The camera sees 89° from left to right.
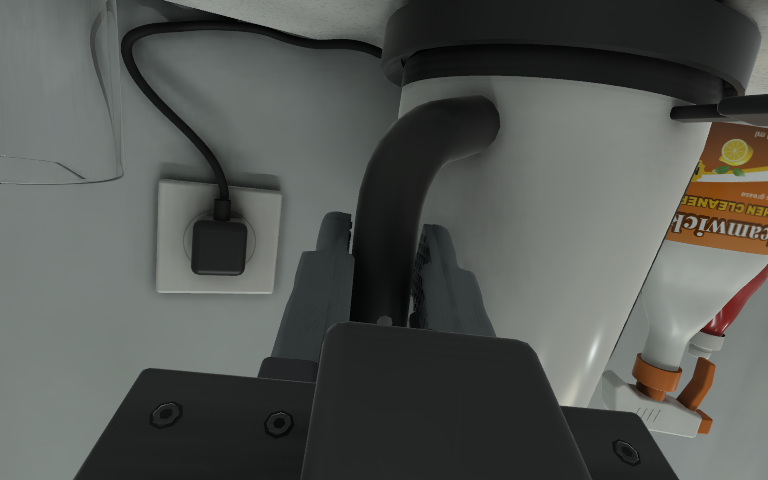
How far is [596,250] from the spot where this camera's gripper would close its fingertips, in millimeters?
90

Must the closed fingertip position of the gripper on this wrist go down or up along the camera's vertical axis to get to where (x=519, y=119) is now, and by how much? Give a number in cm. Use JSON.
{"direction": "up", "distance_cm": 5.1}

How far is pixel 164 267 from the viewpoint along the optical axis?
28.2 centimetres

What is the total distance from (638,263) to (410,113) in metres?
0.127

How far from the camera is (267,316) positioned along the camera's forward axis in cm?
32.8

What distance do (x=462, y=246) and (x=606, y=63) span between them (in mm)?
89

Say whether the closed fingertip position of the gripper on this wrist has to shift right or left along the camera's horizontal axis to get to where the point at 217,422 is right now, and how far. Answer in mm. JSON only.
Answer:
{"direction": "left", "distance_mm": 26}

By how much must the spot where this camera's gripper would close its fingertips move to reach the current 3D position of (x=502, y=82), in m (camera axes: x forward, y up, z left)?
(-0.004, 0.066, -0.048)

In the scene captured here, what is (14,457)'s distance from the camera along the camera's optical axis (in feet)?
0.940

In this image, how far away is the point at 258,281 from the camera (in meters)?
0.309

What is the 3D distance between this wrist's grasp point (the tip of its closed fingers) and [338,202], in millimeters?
174

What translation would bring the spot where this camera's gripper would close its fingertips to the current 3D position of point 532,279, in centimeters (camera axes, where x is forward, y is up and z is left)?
(1.0, -1.4, -6.5)

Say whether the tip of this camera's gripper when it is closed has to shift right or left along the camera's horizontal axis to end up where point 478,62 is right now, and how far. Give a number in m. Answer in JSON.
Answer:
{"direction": "right", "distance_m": 0.039}

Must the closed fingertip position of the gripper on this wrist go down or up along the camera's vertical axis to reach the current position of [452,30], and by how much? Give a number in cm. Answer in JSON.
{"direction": "up", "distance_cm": 8.7}

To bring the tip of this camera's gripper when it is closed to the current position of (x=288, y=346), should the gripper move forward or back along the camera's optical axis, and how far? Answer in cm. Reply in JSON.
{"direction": "back", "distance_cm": 6.9}

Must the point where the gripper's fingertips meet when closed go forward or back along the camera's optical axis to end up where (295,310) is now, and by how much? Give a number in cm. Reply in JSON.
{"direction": "back", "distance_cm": 5.9}

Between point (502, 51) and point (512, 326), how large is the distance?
0.116 m

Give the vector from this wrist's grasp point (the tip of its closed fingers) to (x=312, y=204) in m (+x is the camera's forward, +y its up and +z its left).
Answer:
(0.159, 0.032, 0.058)

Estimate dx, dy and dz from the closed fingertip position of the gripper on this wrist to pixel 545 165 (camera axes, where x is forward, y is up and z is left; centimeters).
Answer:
(-0.4, 3.3, -6.5)

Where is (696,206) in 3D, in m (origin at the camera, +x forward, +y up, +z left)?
(0.282, 0.024, -0.227)
